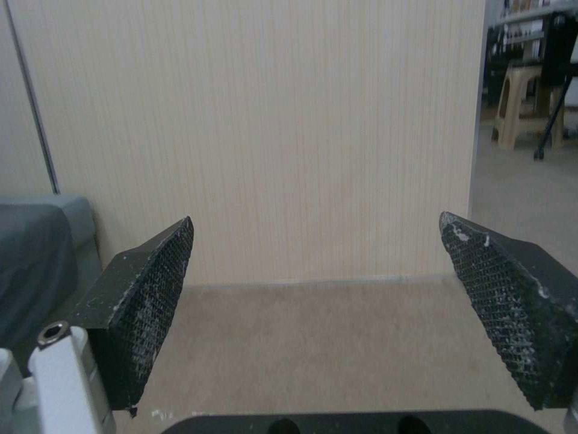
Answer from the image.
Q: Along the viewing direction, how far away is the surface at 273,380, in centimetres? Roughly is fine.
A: 60 centimetres.
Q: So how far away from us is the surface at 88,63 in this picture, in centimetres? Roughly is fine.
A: 78 centimetres.
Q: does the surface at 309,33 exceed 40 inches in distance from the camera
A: No.
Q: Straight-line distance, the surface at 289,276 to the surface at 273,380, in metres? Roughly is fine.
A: 0.34 metres.
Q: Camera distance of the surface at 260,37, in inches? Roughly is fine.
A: 28 inches.
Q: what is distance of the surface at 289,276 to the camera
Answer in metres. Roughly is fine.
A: 0.92 metres.
